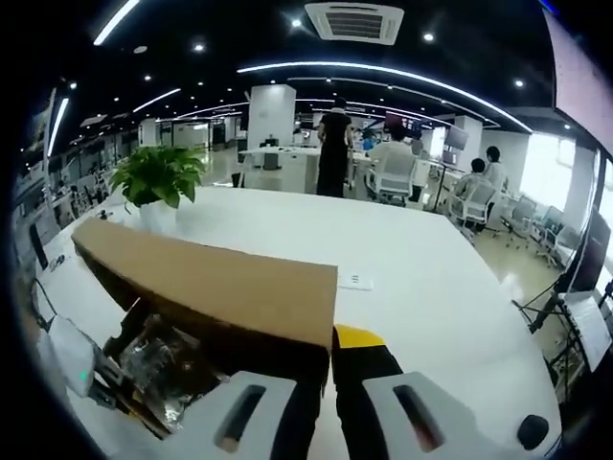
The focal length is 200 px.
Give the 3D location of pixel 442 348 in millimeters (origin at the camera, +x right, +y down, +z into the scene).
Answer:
(222, 209, 279)

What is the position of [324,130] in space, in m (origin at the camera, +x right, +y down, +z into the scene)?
(0.023, -1.376, 2.432)

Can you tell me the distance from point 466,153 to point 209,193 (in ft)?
20.781

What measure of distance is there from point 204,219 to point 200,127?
243.01 inches

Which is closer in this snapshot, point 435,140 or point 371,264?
point 371,264

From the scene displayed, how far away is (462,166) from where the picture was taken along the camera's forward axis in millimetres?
4534

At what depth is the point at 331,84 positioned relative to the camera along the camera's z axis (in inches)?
175.02

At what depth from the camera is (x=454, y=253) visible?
58.4 centimetres

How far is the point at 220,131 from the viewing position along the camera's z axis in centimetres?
493.8

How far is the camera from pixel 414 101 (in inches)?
184.13

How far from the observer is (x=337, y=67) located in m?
3.296

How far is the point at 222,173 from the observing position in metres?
4.239

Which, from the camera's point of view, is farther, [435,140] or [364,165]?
[435,140]

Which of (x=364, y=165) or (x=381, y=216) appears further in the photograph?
(x=364, y=165)

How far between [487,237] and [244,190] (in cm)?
381.6

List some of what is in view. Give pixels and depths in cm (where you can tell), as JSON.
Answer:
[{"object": "potted plant", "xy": [158, 182], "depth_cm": 44.0}, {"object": "raised cardboard lid", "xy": [206, 284]}]

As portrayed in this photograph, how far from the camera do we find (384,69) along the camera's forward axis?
2664 millimetres

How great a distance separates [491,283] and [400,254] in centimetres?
32.3
